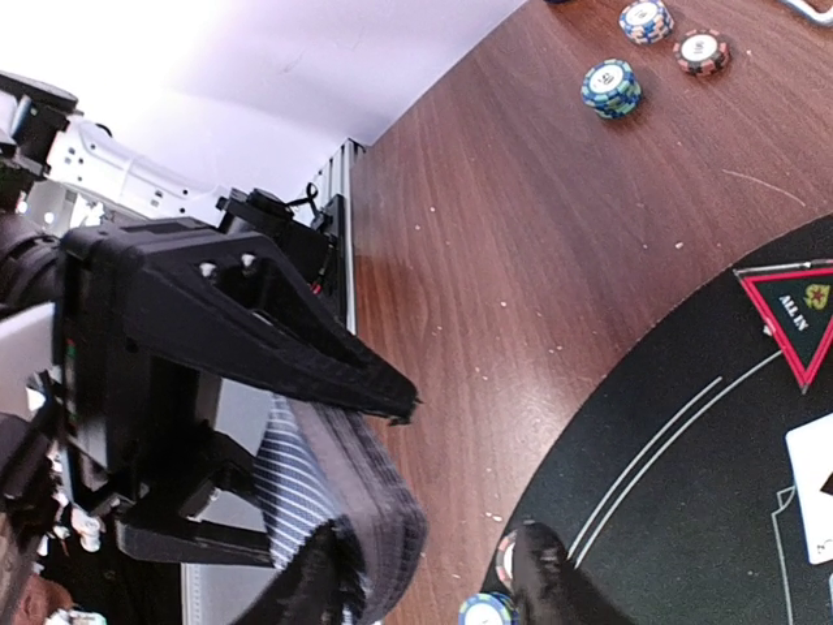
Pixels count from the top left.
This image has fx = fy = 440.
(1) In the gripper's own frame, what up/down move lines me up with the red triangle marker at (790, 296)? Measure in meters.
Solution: up by 0.029 m
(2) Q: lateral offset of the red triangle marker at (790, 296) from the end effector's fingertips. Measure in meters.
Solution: right by 0.171 m
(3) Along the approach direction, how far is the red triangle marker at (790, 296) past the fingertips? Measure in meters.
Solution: approx. 0.085 m
